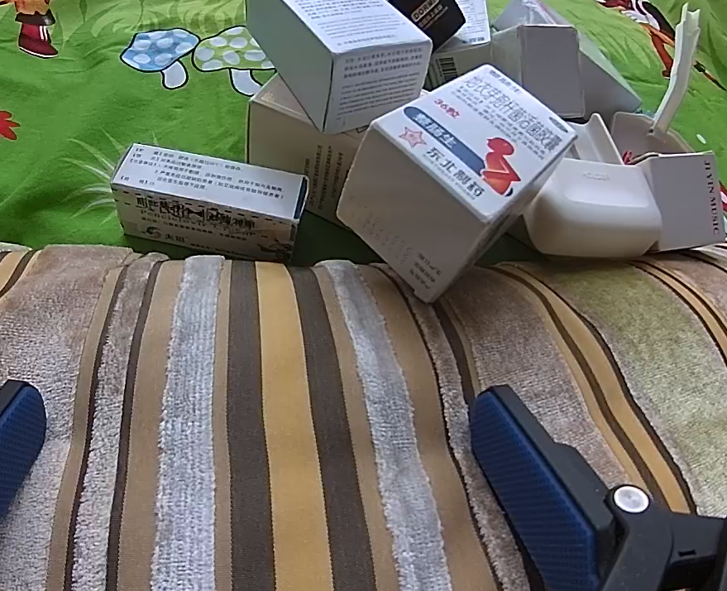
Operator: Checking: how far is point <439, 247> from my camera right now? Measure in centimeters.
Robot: Around 13.1 cm.
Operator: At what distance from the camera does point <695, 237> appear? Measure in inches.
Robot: Around 7.5 in.
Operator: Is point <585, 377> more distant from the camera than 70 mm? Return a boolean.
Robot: True
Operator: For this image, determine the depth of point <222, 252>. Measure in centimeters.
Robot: Around 19.3 cm.
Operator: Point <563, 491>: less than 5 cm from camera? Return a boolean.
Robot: False
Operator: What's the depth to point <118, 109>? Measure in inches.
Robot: Around 8.8 in.
